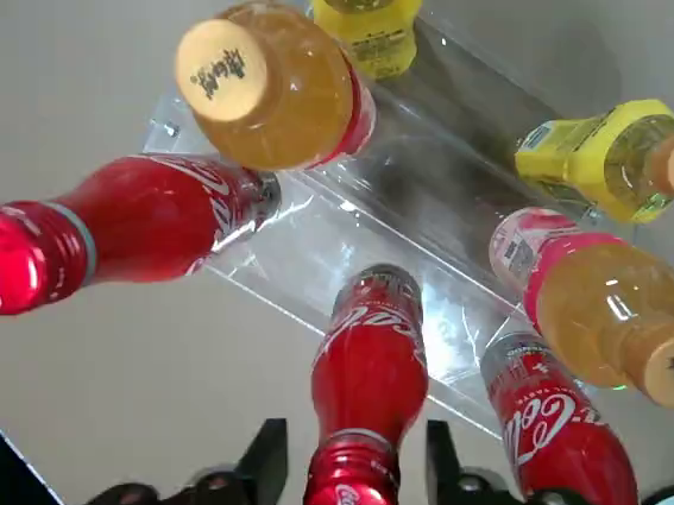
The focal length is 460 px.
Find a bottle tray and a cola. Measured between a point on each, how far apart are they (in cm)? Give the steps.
Bottle tray: pixel (391, 239), depth ≈ 29.8 cm
Cola: pixel (364, 391), depth ≈ 16.7 cm
Difference in the image plane ≈ 7.1 cm
Depth difference = 29.8 - 16.7 = 13.1 cm
Total distance = √(difference in the image plane² + depth difference²) = √(7.1² + 13.1²) = 14.9 cm
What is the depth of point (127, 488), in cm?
10.3
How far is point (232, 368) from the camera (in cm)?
49.7
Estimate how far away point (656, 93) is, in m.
0.399
